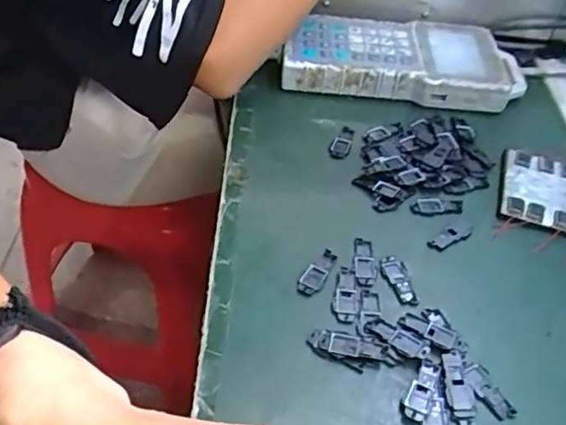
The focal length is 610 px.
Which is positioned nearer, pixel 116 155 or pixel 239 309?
pixel 239 309

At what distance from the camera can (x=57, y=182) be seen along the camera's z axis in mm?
785

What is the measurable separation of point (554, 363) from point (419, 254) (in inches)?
4.25

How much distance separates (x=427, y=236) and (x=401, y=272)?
0.132 feet

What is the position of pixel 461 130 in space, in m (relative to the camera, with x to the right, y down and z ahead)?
(0.153, -0.070, 0.518)

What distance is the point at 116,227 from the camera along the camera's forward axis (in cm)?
86.8

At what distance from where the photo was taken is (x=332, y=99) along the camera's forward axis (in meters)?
0.539

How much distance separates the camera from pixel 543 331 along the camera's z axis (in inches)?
15.16

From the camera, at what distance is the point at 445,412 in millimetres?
339

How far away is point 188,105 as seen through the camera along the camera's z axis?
707mm

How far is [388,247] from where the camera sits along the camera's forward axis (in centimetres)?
41.9

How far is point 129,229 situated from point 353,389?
1.886ft

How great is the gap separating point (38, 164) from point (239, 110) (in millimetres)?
381

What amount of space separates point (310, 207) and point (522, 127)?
20.9 cm

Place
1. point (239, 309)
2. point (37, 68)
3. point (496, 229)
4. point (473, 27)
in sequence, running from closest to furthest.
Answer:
point (239, 309)
point (496, 229)
point (473, 27)
point (37, 68)

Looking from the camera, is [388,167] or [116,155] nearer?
[388,167]

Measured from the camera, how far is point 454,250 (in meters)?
0.426

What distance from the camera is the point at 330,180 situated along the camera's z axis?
46.8 centimetres

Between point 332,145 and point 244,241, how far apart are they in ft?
0.404

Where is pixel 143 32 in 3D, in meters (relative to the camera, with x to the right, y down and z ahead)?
(-0.110, -0.141, 0.480)

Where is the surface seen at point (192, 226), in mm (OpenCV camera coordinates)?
(-122, 19, 822)

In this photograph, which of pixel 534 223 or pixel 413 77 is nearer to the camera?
pixel 534 223

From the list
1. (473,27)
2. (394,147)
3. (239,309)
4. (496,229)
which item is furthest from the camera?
(473,27)
